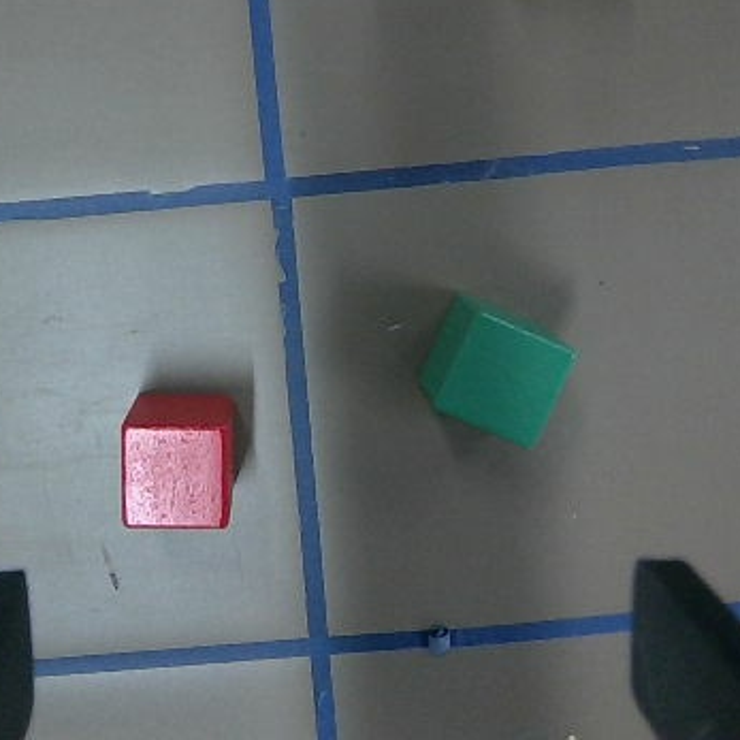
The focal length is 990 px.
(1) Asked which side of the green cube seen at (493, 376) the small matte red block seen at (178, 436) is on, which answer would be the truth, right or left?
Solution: left
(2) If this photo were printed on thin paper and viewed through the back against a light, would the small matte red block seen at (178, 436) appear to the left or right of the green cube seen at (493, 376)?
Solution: right
